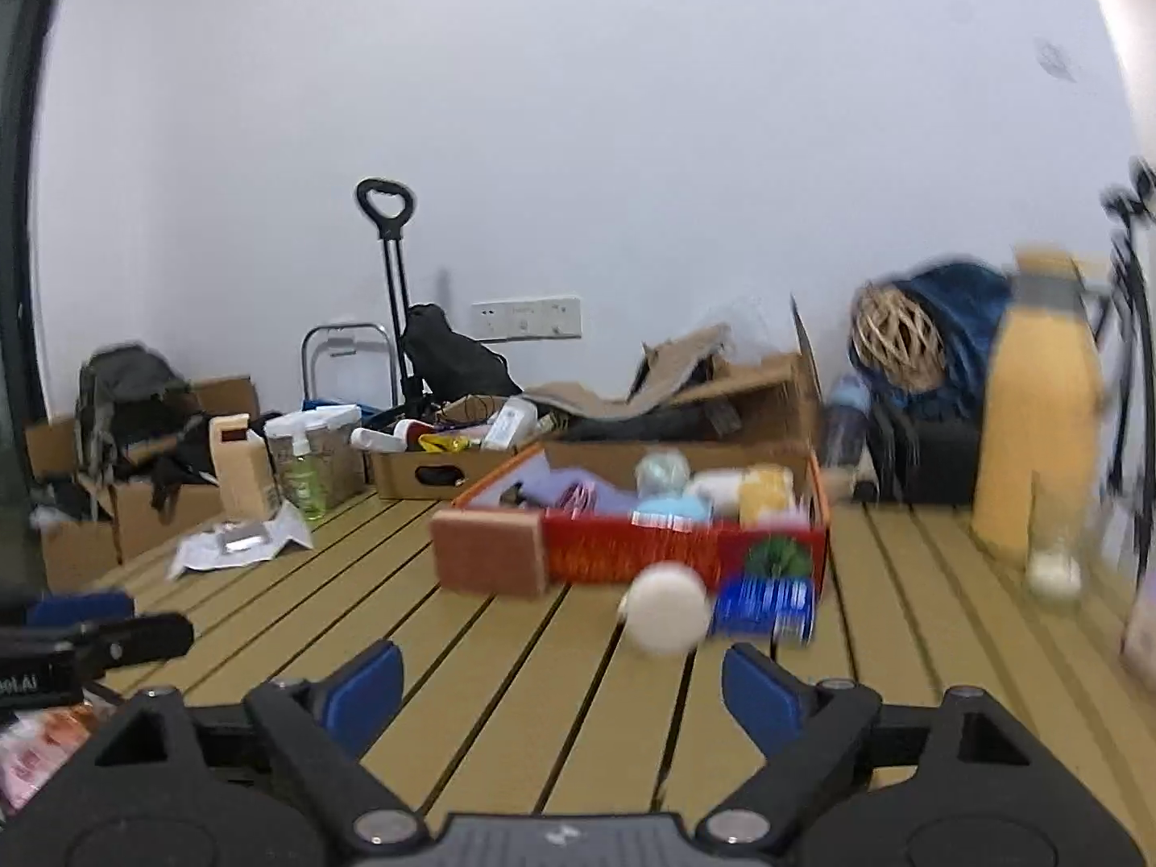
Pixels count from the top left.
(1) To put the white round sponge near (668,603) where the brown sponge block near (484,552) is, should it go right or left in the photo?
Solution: left
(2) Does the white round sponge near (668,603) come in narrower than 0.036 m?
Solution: nope
